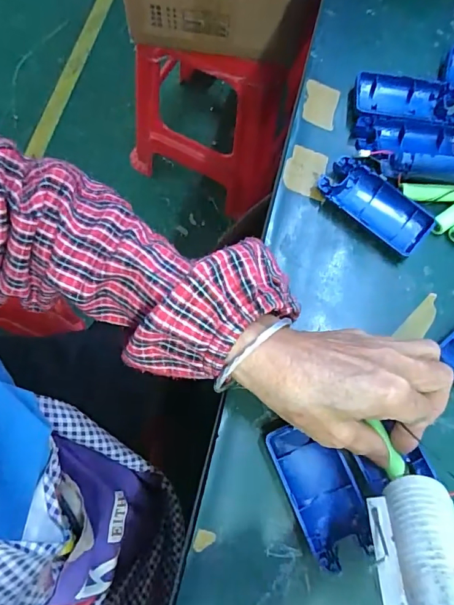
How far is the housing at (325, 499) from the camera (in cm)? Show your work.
Endpoints: (276, 429), (339, 572)
Real size ≈ 10.7 cm
Size in the image = √((339 − 276)² + (572 − 429)²) = 156 px
Focal length ≈ 430 px
Distance = focal length × real size ÷ size in the image = 430 × 10.7 ÷ 156 = 29.5 cm
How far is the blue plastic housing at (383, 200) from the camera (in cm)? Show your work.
Endpoints: (332, 165), (426, 234)
Real size ≈ 9.6 cm
Size in the image = √((426 − 332)² + (234 − 165)²) = 117 px
Distance = focal length × real size ÷ size in the image = 430 × 9.6 ÷ 117 = 35.3 cm
